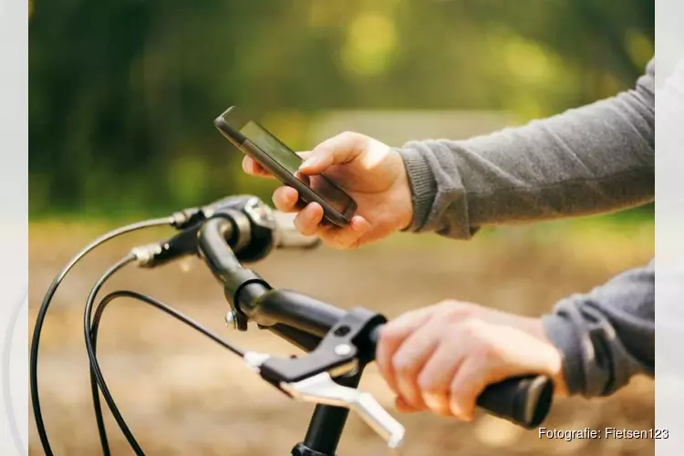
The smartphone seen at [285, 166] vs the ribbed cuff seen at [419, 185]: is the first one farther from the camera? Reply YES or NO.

NO

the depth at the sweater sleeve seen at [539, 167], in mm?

1111

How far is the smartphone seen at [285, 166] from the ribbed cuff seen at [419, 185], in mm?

196

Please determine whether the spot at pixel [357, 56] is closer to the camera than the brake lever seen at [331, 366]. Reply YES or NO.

NO

